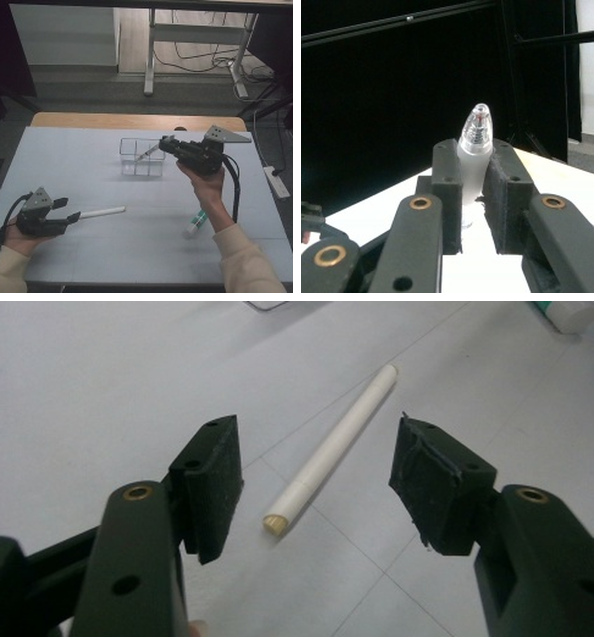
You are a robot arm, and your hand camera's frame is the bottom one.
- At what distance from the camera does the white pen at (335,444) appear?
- 17.9 cm.
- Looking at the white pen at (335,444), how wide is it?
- 1.3 cm.
